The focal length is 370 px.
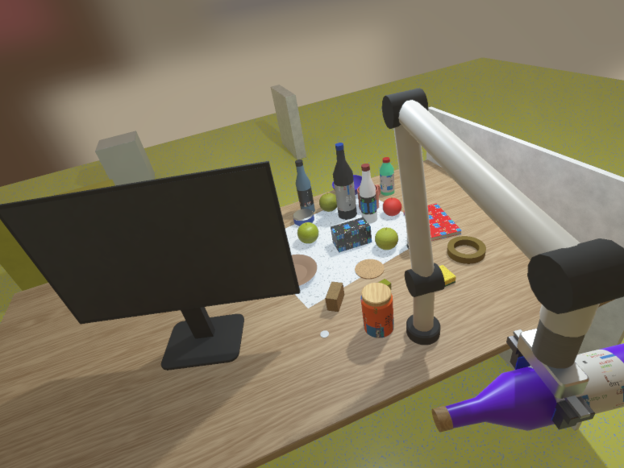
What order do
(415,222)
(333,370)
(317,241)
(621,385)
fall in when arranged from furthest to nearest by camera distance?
(317,241) > (333,370) > (415,222) > (621,385)

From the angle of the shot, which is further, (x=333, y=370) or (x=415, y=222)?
(x=333, y=370)

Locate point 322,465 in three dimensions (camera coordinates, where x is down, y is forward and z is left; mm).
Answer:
(929, 1488, -41)

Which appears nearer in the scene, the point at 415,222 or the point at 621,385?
the point at 621,385

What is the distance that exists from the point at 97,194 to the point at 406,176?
2.139ft

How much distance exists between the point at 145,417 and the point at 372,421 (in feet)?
3.37

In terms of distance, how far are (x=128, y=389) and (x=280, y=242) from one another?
575mm

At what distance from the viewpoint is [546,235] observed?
1.363 feet

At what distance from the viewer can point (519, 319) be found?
3.174ft

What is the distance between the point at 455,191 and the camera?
4.979 ft

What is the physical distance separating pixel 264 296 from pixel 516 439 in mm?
1224

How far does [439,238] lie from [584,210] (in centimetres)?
41.9

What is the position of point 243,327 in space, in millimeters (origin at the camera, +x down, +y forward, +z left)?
(274, 1089, 202)

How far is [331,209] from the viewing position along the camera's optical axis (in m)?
1.51

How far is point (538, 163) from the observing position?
1.20m

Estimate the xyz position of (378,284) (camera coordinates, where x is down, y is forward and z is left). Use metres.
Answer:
(0.131, 0.961, -0.173)

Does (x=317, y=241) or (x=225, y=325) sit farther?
(x=317, y=241)

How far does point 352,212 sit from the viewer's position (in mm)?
1458

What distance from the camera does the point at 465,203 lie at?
1436mm

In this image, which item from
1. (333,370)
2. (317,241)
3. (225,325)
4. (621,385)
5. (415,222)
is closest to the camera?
(621,385)

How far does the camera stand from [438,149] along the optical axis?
0.59 meters

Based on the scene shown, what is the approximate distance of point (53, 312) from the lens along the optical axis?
1.29 m

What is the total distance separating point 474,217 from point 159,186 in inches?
42.59
